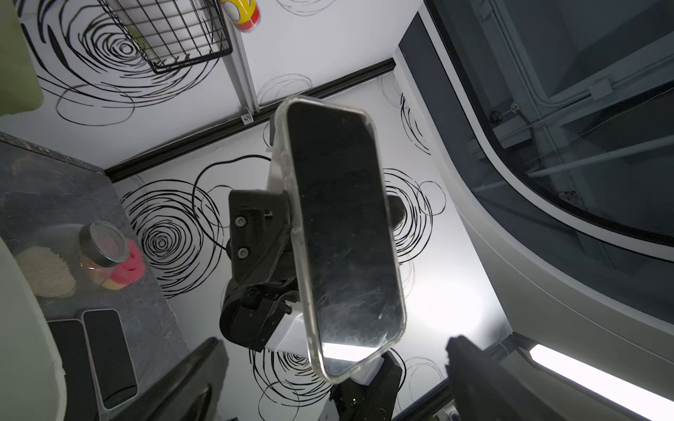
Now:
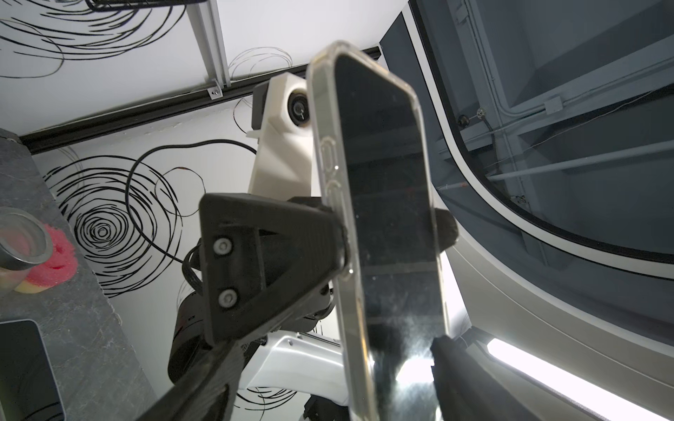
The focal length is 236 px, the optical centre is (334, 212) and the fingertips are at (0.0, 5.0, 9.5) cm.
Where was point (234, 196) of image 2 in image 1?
[248, 191]
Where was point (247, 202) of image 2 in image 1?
[252, 193]
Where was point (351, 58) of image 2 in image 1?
[304, 103]
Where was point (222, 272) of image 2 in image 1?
[240, 237]
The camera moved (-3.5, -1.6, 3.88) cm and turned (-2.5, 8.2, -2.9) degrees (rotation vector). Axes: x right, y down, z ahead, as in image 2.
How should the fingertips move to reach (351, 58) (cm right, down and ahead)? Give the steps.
Match in image 1: (304, 103)
Lens distortion: small
Corrected for the turn = (304, 103) rotated by (2.5, -8.2, 2.9) degrees = (274, 85)
Parallax in x = 274 - 351 = -77 px
Pixels from centre = 274 - 334 = -60 px
Depth = (focal length · move right - pixels from centre · move ahead) / parallax = (236 · (-3.5) - (-60) · 3.88) / (-77) = (-826 - (-232.8)) / (-77) = -593.2 / (-77) = 7.7 cm
Right of the camera ≈ 0.6 cm
Down from the camera ≈ -4.7 cm
Offset = (right, down, depth) - fingertips = (0.6, -4.7, 7.7) - (0.0, 5.0, 9.5) = (0.6, -9.7, -1.8) cm
Between the fingers? no
